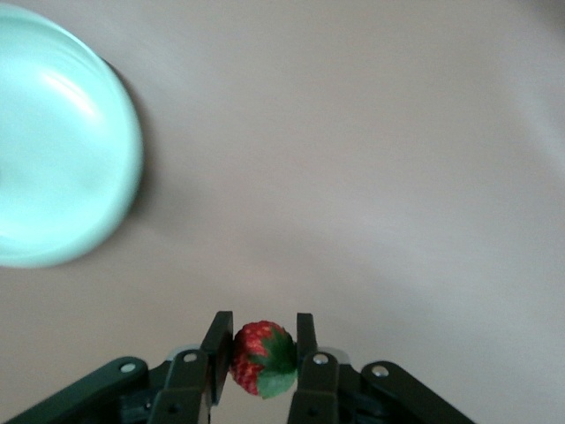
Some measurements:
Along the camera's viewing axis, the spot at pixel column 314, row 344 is 13 centimetres out.
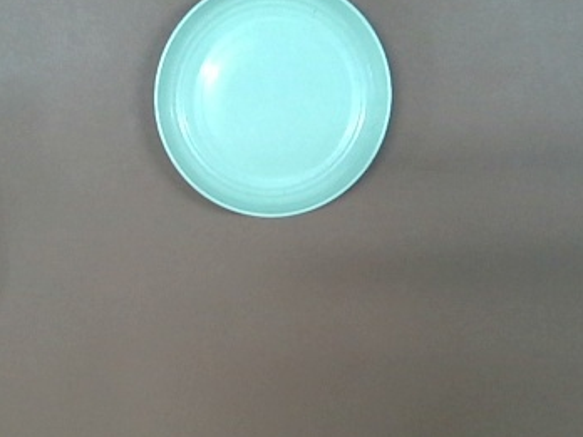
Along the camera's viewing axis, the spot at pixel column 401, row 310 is 63 centimetres out.
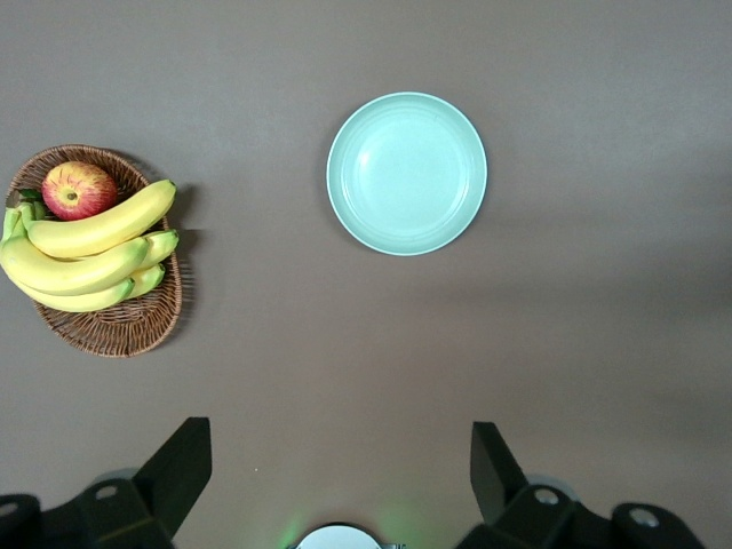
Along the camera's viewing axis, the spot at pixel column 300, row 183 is 58 centimetres out.
